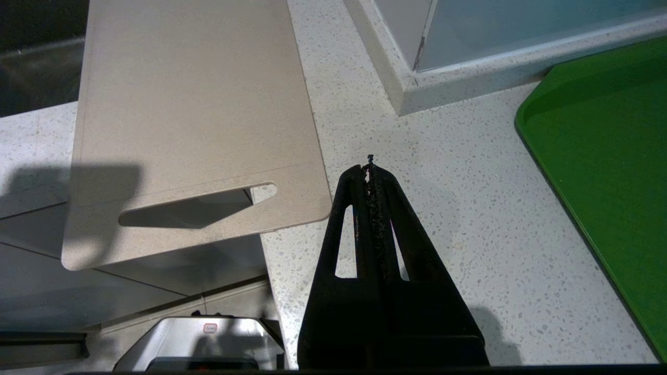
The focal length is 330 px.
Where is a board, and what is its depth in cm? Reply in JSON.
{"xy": [193, 120], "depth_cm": 34.6}
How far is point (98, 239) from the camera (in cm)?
29.1
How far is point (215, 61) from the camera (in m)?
0.38
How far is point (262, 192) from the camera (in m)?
0.31
